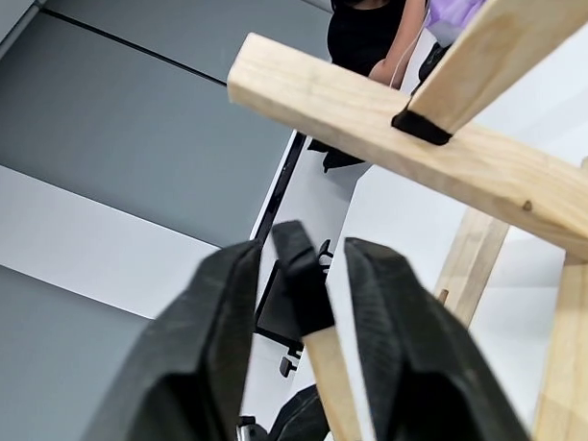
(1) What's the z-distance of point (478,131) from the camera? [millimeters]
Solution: 147 mm from the camera.
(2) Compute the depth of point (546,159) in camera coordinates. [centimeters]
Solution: It's 14.4 cm away.
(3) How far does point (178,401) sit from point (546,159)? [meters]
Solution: approx 0.182 m
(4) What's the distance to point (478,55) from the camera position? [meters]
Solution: Roughly 0.102 m.
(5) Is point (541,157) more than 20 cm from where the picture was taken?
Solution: no
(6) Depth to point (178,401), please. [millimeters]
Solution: I'd say 51 mm.
